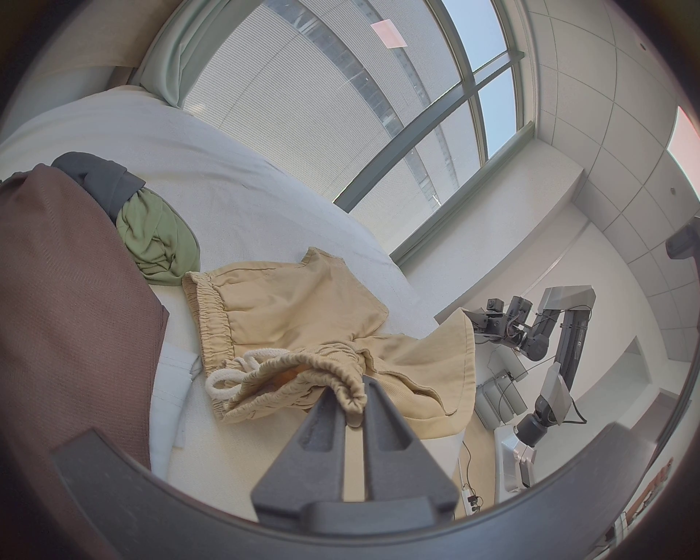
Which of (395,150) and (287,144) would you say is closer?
(287,144)

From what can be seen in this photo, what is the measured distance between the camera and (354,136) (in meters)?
1.110

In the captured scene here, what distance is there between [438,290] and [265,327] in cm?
205.7

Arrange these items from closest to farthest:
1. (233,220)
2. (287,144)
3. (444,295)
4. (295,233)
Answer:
(233,220) → (295,233) → (287,144) → (444,295)

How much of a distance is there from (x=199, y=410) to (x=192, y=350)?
5.9cm

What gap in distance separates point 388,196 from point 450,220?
35.28 inches

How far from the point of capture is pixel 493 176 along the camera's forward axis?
166.3cm

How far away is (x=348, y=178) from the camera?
136.8cm

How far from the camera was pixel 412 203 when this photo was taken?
1.757 m

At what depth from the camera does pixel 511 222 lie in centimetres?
155.5

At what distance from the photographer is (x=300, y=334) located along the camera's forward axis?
0.243m

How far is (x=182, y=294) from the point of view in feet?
0.564

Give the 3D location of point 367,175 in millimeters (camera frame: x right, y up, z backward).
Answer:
(136, 811, -1330)

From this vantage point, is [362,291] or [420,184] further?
[420,184]

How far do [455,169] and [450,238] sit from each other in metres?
0.760

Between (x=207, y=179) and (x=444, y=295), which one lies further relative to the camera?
(x=444, y=295)

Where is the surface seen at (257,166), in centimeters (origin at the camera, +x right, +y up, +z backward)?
(-38.4, 48.1, -66.4)

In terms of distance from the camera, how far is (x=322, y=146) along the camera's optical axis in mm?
1080

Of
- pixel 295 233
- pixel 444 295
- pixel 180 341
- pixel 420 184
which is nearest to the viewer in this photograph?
pixel 180 341

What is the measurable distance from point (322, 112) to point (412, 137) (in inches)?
26.75

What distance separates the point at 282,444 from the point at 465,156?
2.416 meters

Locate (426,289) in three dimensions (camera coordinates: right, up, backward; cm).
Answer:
(86.1, -9.4, -202.3)

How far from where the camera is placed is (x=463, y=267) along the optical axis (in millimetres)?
1830
